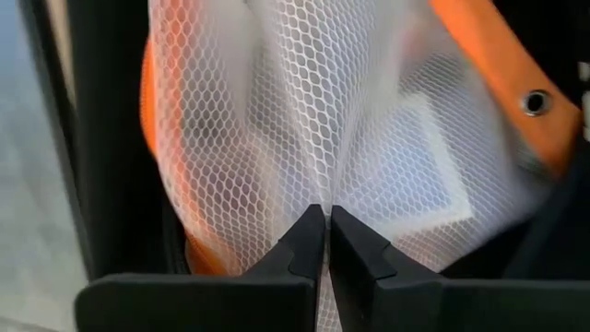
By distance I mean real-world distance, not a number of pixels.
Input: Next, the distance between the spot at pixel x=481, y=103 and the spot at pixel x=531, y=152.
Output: 3.9 centimetres
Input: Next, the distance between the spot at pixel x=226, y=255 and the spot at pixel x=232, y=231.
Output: 1.1 centimetres
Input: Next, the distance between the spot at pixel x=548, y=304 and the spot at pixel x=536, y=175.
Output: 17.0 centimetres
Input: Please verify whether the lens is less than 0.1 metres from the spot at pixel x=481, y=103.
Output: no
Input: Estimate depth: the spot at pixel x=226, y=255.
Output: 12.5 centimetres
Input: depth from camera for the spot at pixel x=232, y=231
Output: 12.5 centimetres
